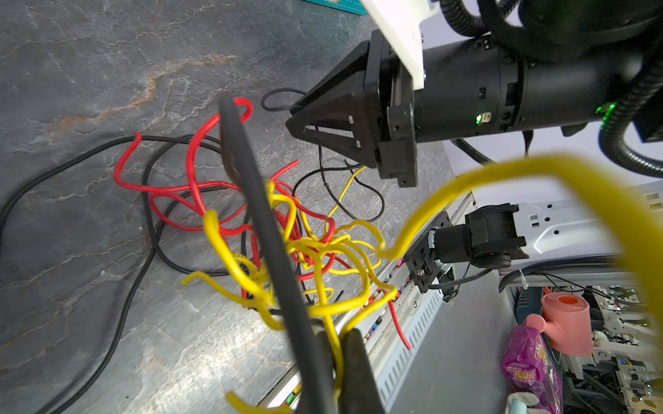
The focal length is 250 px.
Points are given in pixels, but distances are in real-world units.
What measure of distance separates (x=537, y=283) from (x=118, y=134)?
2.892 feet

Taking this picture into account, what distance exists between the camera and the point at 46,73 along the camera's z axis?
6.71 inches

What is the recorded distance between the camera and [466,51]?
144mm

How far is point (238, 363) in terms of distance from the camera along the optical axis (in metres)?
0.212

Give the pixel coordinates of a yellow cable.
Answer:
(337,351)

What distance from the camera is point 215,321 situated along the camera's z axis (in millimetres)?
206

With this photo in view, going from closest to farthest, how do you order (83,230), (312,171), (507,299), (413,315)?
1. (83,230)
2. (312,171)
3. (413,315)
4. (507,299)

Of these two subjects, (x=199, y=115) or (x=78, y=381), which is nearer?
(x=78, y=381)

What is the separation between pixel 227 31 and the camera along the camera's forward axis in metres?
0.272

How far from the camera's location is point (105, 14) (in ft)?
0.657

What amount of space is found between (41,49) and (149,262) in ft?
0.507

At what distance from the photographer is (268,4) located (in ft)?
1.059

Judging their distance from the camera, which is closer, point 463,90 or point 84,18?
point 463,90

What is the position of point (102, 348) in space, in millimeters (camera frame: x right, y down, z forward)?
(-147, 85, 161)

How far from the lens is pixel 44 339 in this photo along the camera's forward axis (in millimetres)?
147

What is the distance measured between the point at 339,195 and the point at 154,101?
21.6 cm

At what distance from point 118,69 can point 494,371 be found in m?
0.764

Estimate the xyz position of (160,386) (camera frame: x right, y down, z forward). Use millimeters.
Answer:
(-120, 118, 176)
